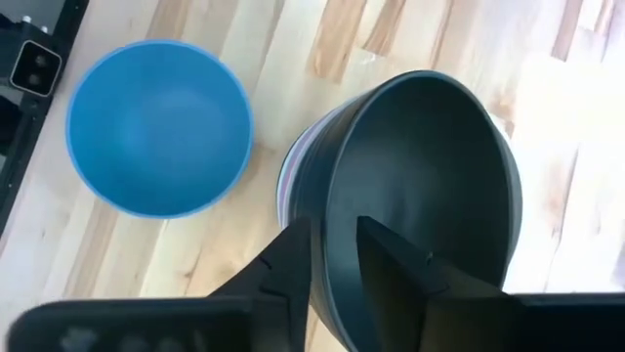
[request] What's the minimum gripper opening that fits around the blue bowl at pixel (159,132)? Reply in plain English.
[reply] The blue bowl at pixel (159,132) is approximately 14.5 cm in width.
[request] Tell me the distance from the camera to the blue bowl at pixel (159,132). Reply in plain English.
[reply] From the viewpoint of this photo, the blue bowl at pixel (159,132) is 31.6 cm away.
